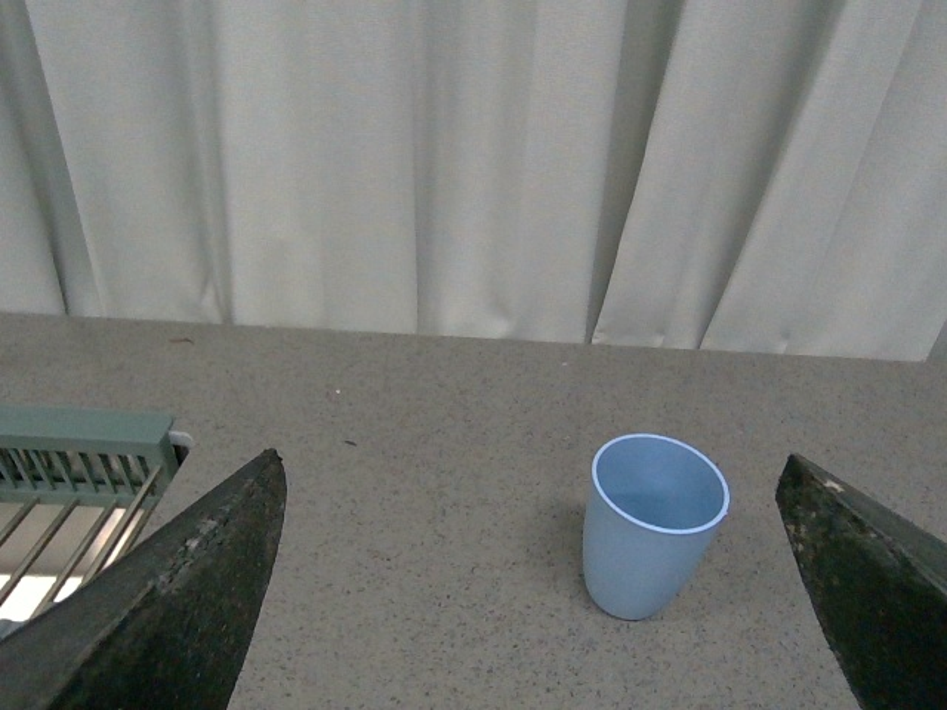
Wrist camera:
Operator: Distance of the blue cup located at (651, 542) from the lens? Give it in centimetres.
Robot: ~31.9 cm.
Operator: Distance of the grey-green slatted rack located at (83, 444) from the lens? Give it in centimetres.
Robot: ~48.7 cm.
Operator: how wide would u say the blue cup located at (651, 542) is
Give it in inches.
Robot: ~2.9 in.
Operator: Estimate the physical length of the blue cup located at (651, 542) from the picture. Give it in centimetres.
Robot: ~11.7 cm.
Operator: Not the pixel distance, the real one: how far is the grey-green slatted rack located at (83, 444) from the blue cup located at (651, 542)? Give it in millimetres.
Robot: ~453 mm.
